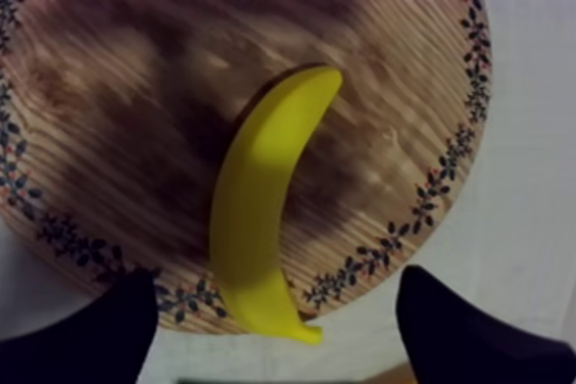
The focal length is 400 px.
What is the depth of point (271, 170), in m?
0.170
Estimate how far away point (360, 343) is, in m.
0.258
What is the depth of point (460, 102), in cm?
22.6
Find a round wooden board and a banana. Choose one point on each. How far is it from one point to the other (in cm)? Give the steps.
Round wooden board: at (93, 113), depth: about 16.5 cm
Banana: at (260, 220), depth: about 17.1 cm
Difference in the image plane: about 9.2 cm
Depth difference = 17.1 - 16.5 = 0.6 cm
Total distance = sqrt(difference in the image plane^2 + depth difference^2) = sqrt(9.2^2 + 0.6^2) = 9.2 cm
